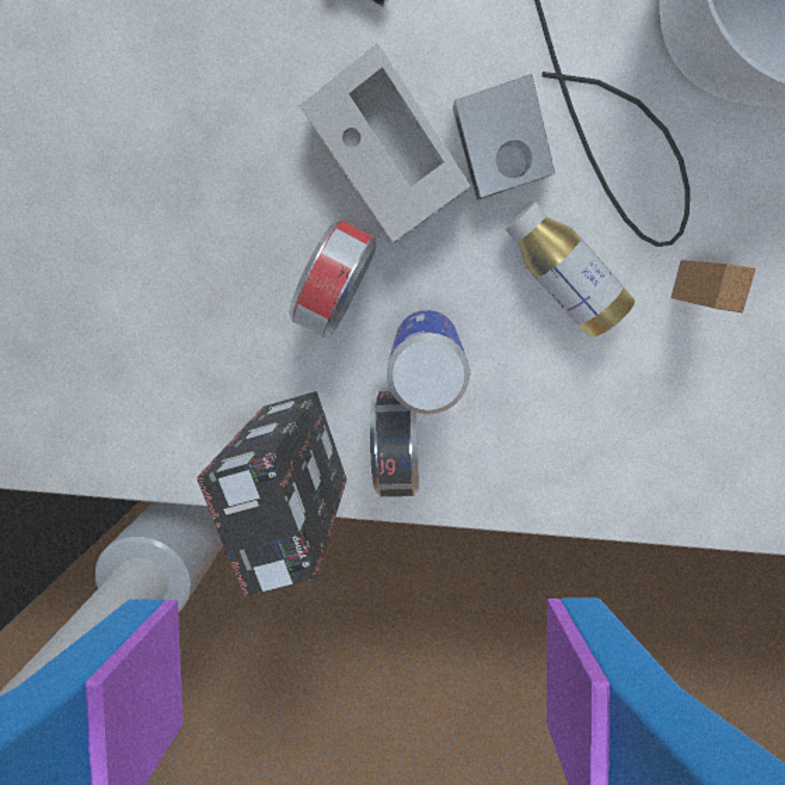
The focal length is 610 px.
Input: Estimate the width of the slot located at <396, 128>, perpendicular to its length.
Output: 3.0 centimetres.
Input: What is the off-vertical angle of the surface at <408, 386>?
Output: 90 degrees.
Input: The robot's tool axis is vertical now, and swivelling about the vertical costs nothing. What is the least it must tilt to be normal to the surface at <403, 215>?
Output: 0 degrees.
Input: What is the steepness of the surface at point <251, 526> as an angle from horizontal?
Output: 0 degrees.
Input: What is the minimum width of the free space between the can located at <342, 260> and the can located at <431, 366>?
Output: 4.4 centimetres.
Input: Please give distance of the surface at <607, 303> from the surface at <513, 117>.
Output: 15.3 centimetres.
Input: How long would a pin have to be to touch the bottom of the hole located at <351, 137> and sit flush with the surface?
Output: 0.9 centimetres.
